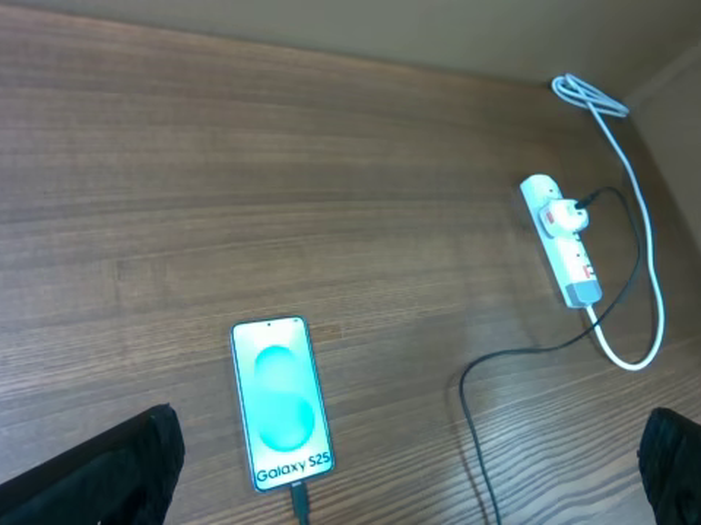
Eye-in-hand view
Looking through the camera, the phone @ column 289, row 449 is about 41 cm away.
A gripper closing on the phone @ column 289, row 449 needs an opening of about 7 cm.
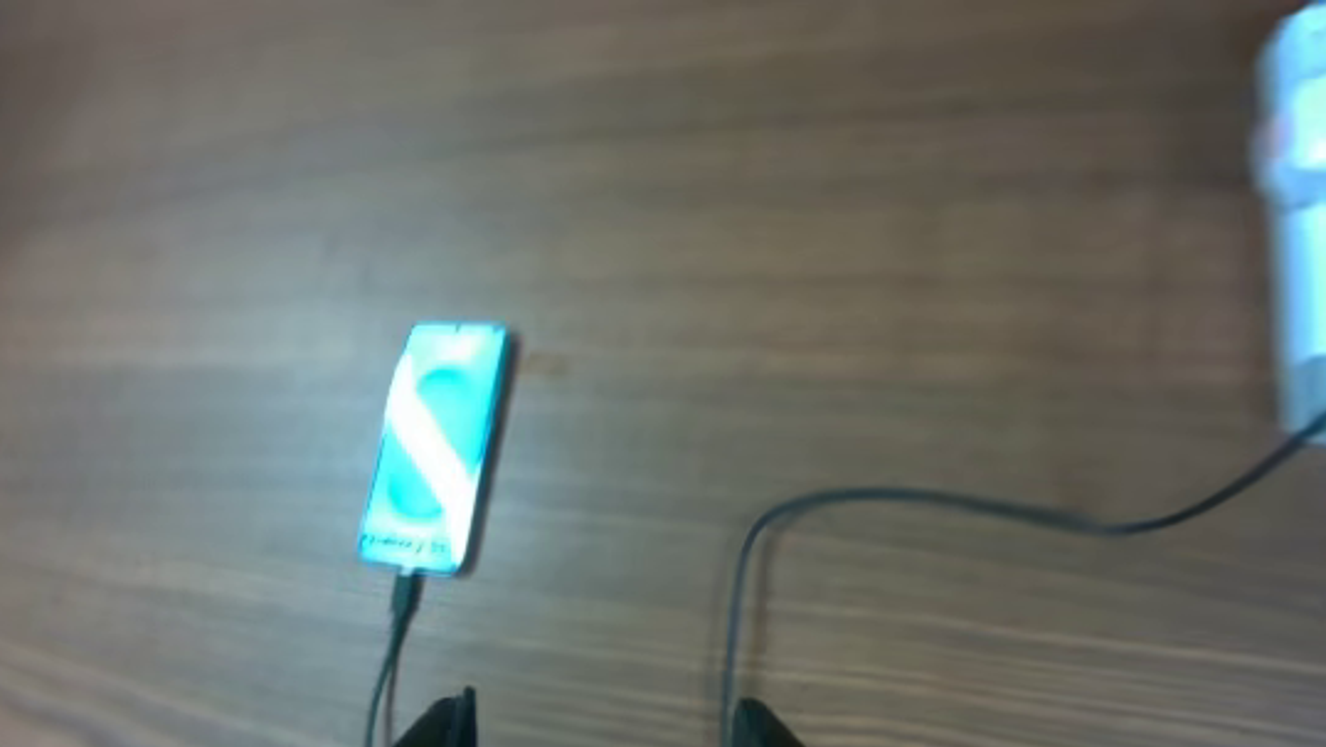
Looking through the camera, the phone @ column 452, row 368 is about 47 cm away.
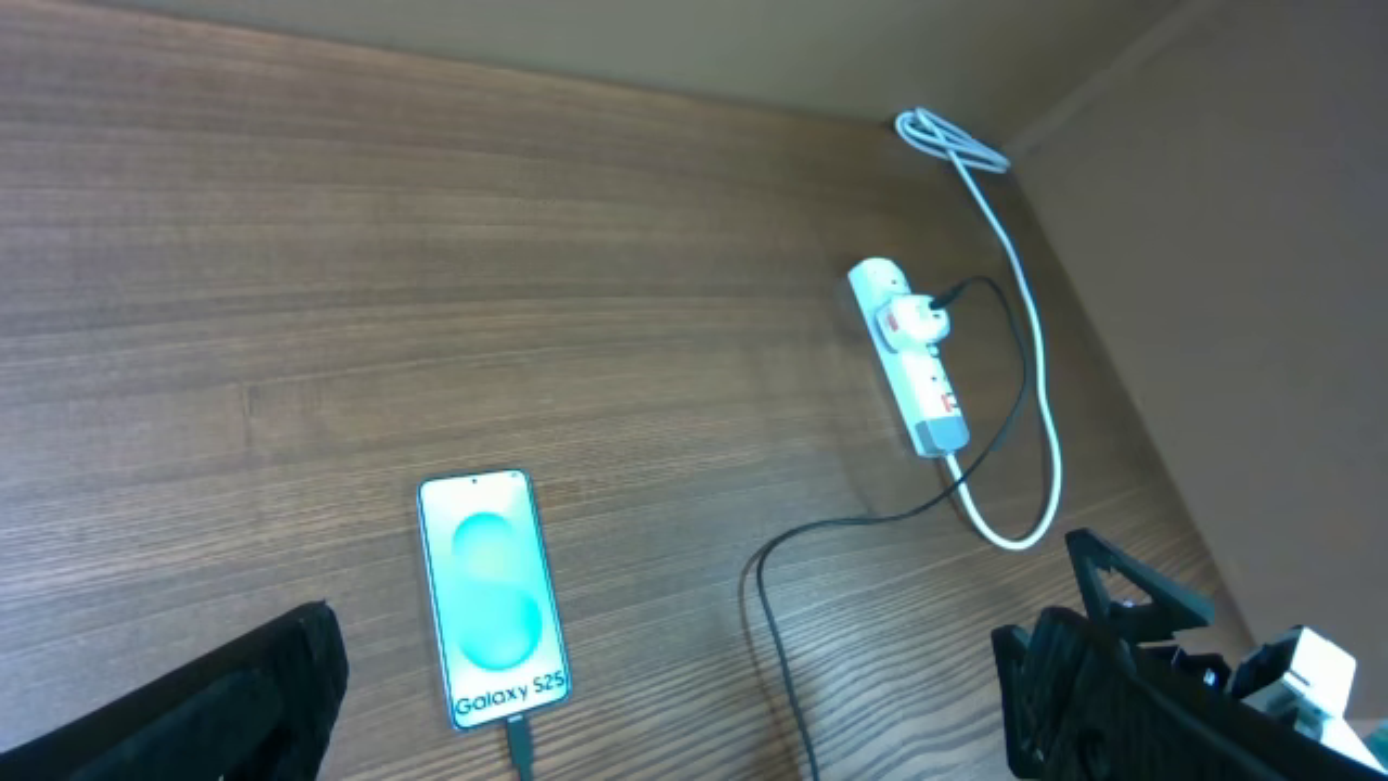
Looking through the camera, the phone @ column 504, row 658 is about 41 cm away.
